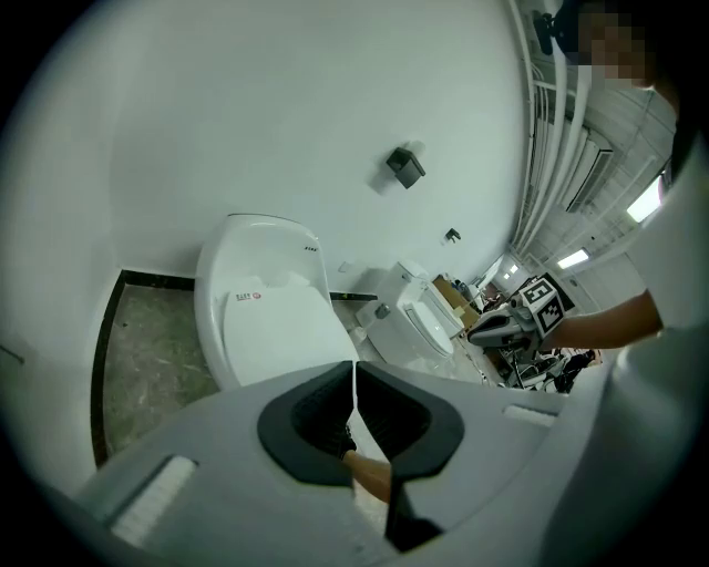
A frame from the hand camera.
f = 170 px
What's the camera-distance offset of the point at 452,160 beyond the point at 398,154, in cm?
The point at 452,160 is farther by 19.8 centimeters.
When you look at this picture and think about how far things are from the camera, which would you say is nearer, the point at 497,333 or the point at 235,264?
the point at 497,333
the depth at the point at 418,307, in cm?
Around 115.5 centimeters.
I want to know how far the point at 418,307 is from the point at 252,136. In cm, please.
roughly 130.1 centimeters
